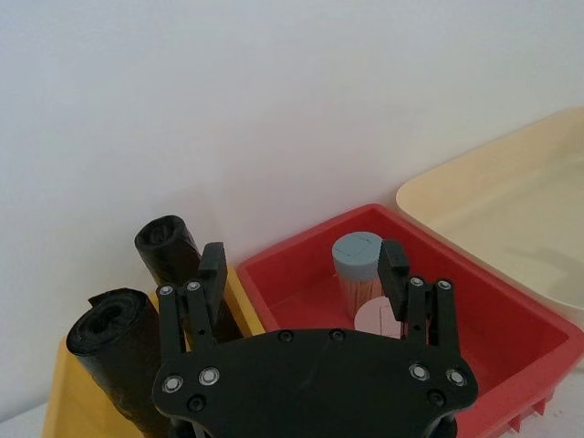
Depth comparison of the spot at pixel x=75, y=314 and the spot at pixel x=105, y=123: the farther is the spot at pixel x=75, y=314.
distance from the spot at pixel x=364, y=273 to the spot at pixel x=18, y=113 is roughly 307 millimetres
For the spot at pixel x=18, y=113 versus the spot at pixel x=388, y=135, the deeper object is the spot at pixel x=388, y=135.
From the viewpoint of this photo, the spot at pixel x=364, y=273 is 332 millimetres away.
